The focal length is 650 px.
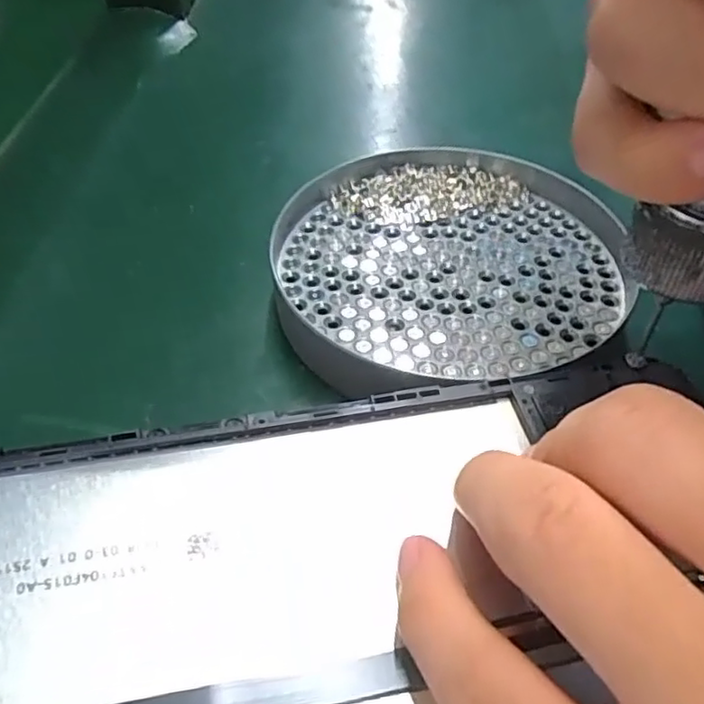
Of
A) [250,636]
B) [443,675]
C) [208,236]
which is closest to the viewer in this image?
[443,675]

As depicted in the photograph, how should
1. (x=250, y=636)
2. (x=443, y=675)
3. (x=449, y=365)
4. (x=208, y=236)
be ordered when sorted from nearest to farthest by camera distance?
1. (x=443, y=675)
2. (x=250, y=636)
3. (x=449, y=365)
4. (x=208, y=236)

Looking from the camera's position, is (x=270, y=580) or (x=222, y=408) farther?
(x=222, y=408)

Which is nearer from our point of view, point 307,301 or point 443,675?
point 443,675

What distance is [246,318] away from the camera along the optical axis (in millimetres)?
214

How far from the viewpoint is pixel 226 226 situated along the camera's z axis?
24.7cm

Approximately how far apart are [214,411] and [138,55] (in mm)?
231

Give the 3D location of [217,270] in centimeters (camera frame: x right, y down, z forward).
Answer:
(-4.8, -2.9, 23.1)

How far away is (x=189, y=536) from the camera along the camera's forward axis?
0.446ft

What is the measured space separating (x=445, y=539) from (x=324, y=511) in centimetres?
2.7

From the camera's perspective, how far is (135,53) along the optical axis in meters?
0.333

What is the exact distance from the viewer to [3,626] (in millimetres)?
120

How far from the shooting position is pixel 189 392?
194 mm

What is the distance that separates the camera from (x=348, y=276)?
0.211 m

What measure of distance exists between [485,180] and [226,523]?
0.535 ft

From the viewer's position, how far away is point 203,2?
1.305 ft

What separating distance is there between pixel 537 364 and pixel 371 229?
7.8 cm

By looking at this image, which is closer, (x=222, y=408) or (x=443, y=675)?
(x=443, y=675)

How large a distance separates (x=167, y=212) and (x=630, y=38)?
189mm

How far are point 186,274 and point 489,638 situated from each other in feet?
0.546

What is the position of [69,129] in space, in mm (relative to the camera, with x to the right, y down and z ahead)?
(-125, -99, 290)

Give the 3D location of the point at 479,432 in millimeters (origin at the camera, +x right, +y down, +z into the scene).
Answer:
(31, 19, 157)

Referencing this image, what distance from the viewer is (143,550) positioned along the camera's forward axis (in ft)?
0.433
